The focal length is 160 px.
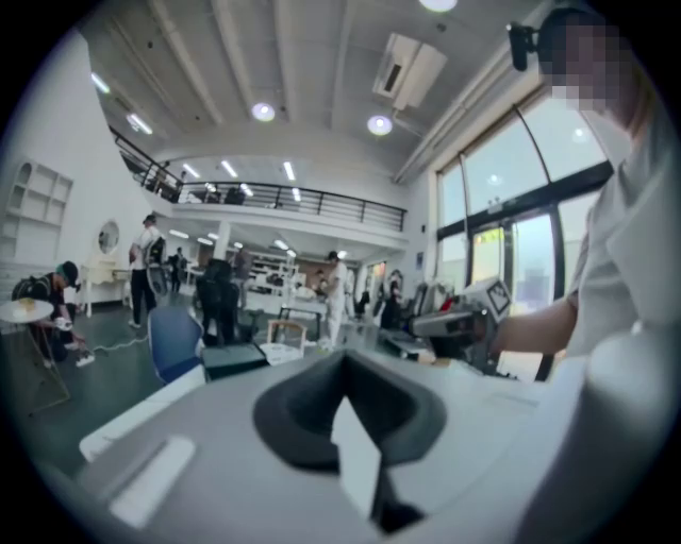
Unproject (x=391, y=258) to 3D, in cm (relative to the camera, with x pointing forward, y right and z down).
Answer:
(522.8, 164.8, -44.0)

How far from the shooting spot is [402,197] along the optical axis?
14.852ft

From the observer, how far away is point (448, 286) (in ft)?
7.982

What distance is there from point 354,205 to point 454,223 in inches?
104.44

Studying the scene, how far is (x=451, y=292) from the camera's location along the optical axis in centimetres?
244.0

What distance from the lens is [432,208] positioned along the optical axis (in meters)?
3.348

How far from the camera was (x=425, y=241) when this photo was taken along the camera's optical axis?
11.238 ft

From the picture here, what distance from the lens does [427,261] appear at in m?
3.300

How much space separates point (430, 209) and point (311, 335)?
3.820 m

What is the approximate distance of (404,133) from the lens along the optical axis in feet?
11.535

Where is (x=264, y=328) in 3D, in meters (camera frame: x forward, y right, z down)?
(2.908, -1.540, 1.139)

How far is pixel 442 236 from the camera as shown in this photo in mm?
3192

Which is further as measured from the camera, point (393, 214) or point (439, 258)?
point (393, 214)

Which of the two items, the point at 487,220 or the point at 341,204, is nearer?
the point at 487,220

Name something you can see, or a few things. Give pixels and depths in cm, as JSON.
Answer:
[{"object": "container", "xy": [236, 359], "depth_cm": 49.2}]

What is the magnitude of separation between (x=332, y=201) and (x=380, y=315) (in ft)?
10.889

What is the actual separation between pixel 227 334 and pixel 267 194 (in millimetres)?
4350

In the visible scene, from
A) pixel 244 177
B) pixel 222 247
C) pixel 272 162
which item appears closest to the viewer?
pixel 222 247
